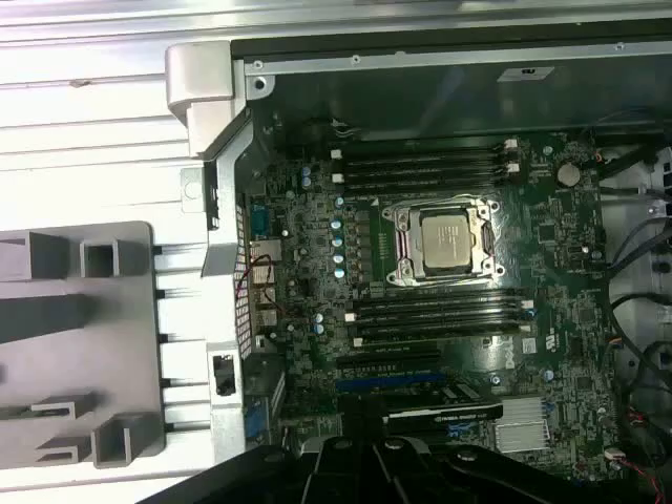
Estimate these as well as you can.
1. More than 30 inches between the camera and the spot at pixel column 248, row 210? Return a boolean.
false
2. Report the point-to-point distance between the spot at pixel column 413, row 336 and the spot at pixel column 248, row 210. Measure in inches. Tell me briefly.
~6.8 inches
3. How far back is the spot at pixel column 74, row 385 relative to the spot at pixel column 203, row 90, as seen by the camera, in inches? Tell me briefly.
Looks like 6.0 inches.
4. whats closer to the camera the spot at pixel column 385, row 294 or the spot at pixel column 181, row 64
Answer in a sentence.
That would be the spot at pixel column 181, row 64.
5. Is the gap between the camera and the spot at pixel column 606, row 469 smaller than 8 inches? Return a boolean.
false
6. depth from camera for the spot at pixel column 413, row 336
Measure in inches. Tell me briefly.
Estimated at 13.9 inches.
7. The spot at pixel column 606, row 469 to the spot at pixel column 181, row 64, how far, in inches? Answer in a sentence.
It's about 17.5 inches.
